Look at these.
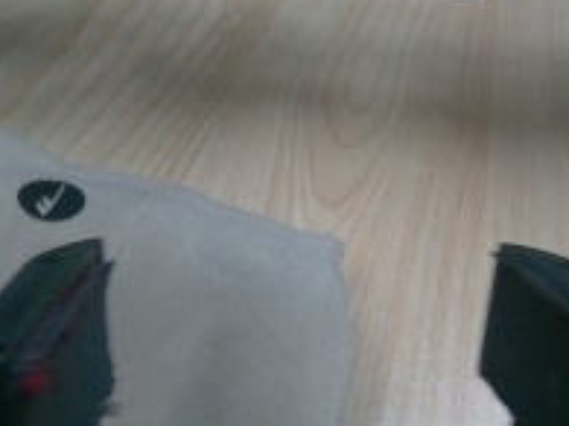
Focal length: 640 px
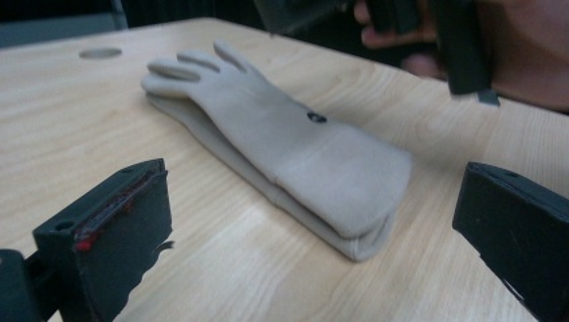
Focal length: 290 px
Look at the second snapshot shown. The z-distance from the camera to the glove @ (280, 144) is 0.190 meters.
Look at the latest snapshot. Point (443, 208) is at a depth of 0.186 meters.
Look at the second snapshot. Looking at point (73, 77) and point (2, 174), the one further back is point (73, 77).
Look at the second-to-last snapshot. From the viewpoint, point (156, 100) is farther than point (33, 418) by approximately 0.160 meters.
